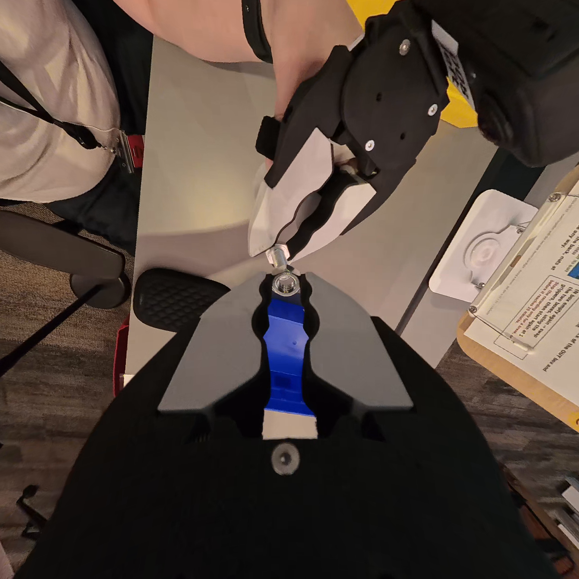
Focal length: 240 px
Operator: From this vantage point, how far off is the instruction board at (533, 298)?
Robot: 0.364 m
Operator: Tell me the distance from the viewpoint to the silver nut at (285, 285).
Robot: 0.141 m
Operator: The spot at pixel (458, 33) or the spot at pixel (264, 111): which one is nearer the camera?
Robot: the spot at pixel (458, 33)
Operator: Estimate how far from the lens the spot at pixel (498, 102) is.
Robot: 0.086 m
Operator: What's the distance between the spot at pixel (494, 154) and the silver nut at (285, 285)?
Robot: 0.545 m
